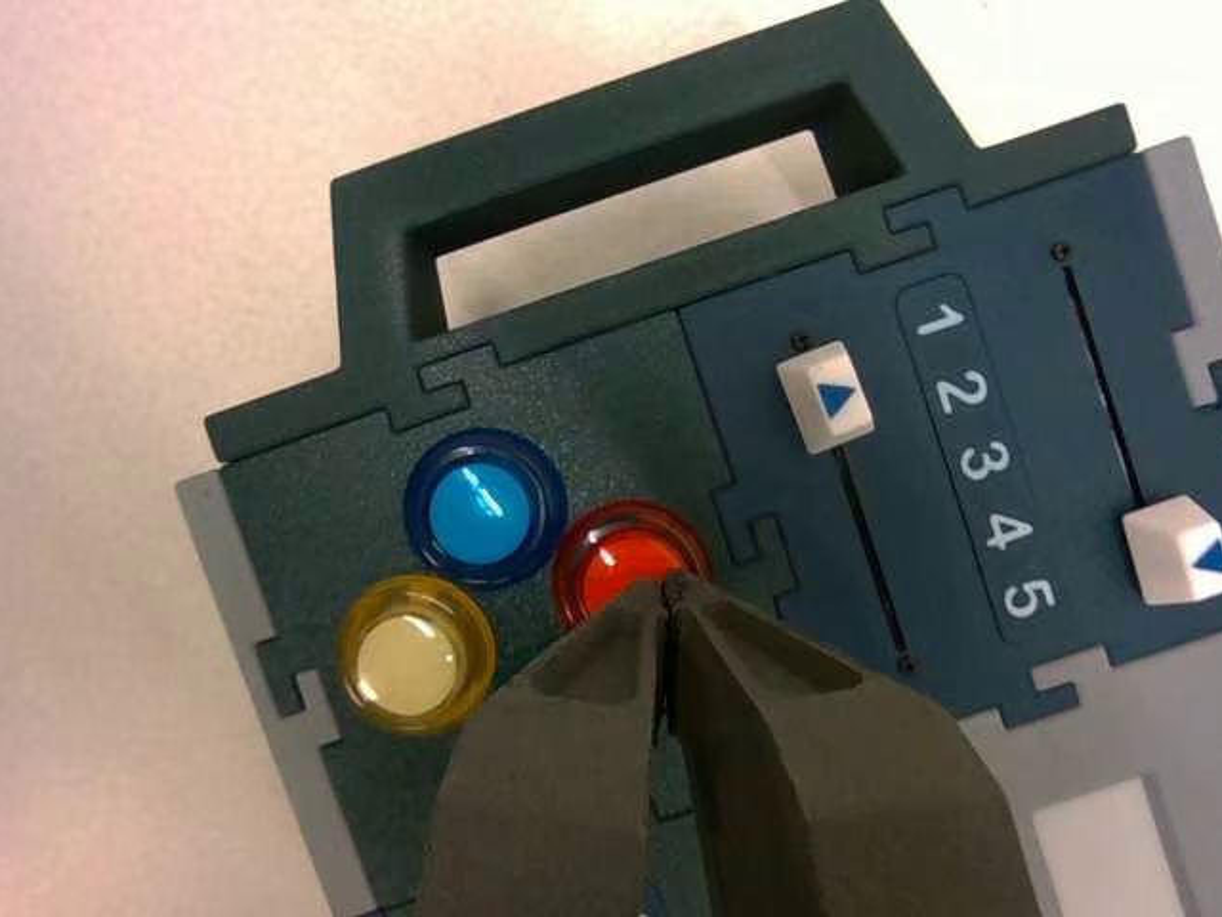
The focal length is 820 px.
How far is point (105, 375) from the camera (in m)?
0.252
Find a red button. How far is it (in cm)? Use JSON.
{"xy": [629, 543], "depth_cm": 15.8}
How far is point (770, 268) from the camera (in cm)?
16.3
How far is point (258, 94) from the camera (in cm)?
24.8
